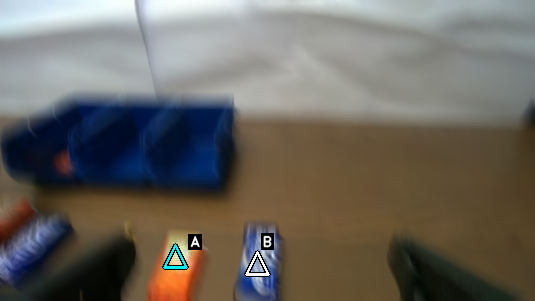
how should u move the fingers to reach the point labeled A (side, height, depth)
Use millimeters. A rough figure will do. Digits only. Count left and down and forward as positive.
(94, 148, 118)

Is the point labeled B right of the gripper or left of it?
left

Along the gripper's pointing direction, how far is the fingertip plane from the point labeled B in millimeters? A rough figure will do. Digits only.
100

